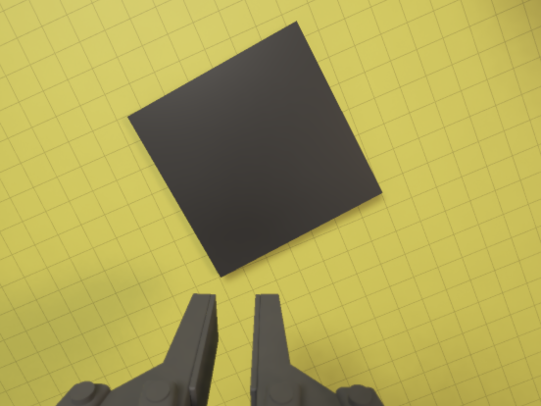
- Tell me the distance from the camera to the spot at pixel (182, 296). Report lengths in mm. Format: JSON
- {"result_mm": 171}
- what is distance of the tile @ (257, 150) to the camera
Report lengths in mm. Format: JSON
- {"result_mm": 156}
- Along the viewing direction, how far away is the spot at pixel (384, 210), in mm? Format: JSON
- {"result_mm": 168}
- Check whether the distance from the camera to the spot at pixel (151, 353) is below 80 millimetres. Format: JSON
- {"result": false}
